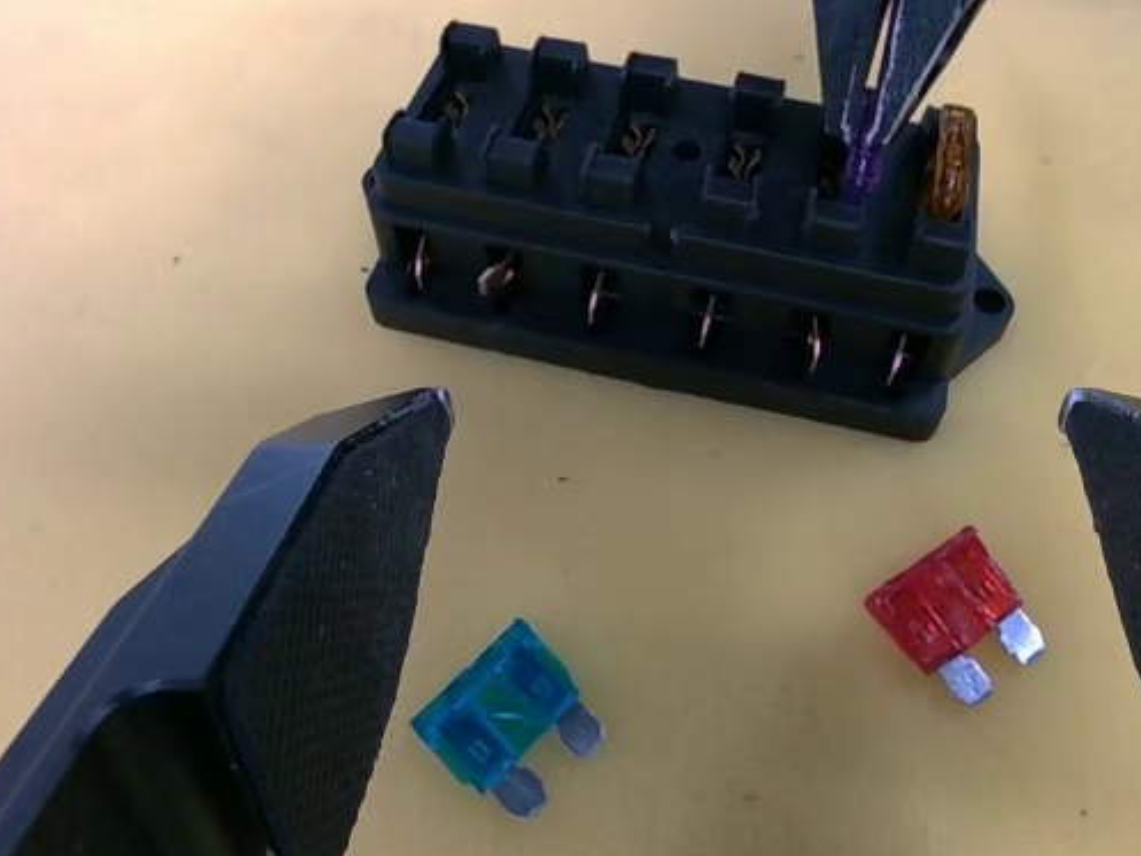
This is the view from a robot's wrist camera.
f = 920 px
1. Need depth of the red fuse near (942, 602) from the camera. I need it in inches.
4.9
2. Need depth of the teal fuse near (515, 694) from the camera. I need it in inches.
4.7
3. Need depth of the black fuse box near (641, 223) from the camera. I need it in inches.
5.4
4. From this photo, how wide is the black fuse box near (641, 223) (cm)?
5.1
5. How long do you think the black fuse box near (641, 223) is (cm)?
10.6
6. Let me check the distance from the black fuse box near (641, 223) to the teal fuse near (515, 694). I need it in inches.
2.7
